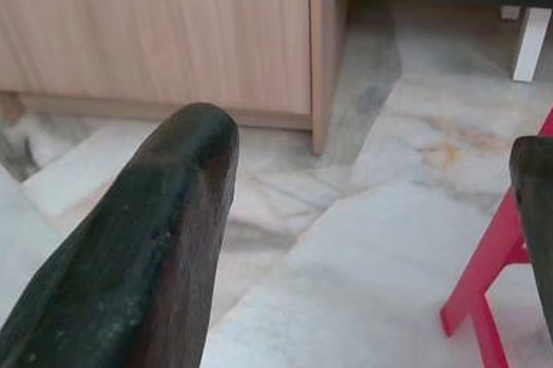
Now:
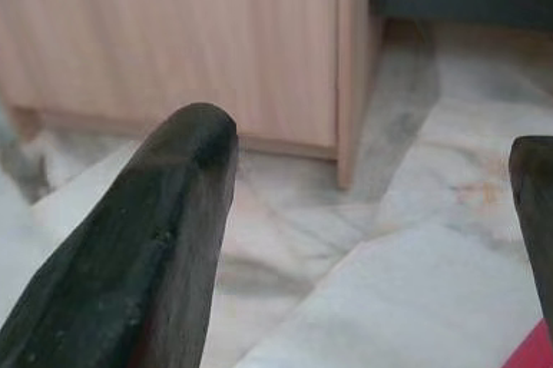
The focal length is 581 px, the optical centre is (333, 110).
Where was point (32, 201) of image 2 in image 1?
[20, 179]
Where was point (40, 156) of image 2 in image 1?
[25, 138]
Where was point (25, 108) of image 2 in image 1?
[9, 91]
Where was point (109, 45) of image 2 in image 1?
[94, 25]
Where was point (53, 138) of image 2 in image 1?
[36, 121]
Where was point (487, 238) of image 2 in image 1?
[451, 190]
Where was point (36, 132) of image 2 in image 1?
[19, 116]
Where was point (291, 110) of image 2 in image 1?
[268, 81]
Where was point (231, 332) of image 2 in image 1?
[222, 283]
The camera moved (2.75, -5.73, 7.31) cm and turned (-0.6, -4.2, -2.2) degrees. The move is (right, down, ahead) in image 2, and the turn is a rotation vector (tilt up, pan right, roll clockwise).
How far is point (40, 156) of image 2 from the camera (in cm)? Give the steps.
In image 1: (25, 138)
Lens distortion: small
Without the rotation = (25, 138) rotated by (0.6, 4.2, 2.2) degrees = (77, 120)
Shift in x = 77 - 40 = 37 px
Pixels from centre = 77 - 333 = -256 px
Depth = (focal length * move right - pixels from centre * move ahead) / shift = (581 * 2.75 - (-256) * 7.31) / 37 = (1597.75 - (-1871.36)) / 37 = 3469.11 / 37 = 93.8 cm
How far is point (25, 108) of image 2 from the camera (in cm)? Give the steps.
In image 1: (9, 91)
Lens distortion: small
Without the rotation = (9, 91) rotated by (0.6, 4.2, 2.2) degrees = (64, 75)
Shift in x = 64 - 25 = 39 px
Pixels from centre = 64 - 333 = -269 px
Depth = (focal length * move right - pixels from centre * move ahead) / shift = (581 * 2.75 - (-269) * 7.31) / 39 = (1597.75 - (-1966.39)) / 39 = 3564.14 / 39 = 91.4 cm
